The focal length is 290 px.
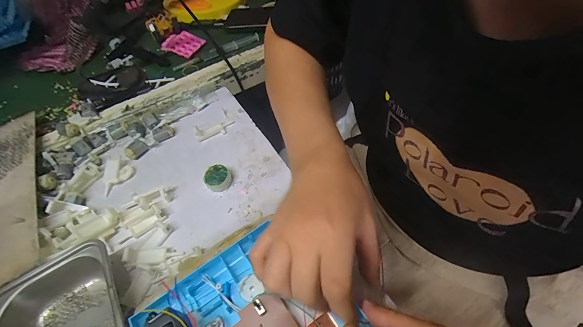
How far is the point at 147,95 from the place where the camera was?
0.491 metres

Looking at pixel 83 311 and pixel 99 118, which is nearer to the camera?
pixel 83 311

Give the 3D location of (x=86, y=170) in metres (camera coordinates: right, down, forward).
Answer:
(-0.276, 0.009, 0.397)

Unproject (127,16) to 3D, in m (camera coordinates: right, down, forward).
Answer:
(-0.386, -0.346, 0.693)

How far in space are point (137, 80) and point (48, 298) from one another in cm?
37.1

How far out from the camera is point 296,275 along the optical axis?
0.722 ft

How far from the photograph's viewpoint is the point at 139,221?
355mm

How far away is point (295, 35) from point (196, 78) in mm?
228

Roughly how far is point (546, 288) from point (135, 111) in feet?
1.900

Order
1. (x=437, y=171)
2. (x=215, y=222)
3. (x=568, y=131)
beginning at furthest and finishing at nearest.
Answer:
(x=215, y=222) → (x=437, y=171) → (x=568, y=131)

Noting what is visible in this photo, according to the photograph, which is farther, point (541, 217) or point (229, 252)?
point (229, 252)

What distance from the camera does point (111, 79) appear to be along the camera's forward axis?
526 mm

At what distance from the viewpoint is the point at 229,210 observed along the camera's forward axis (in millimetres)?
356

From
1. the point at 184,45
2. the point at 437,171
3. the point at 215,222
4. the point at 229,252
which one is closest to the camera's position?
the point at 437,171

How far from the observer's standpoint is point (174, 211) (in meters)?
0.366

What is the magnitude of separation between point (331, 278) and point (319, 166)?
9.4 centimetres

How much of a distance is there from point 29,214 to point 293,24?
372 millimetres

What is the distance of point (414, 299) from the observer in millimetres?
353

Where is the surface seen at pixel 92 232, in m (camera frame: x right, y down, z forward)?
(-0.225, 0.079, 0.334)

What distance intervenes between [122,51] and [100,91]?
0.452ft

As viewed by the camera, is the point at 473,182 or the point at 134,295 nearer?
the point at 473,182

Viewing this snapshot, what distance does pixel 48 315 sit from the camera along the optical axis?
29.3cm

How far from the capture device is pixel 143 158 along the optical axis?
42.5 cm
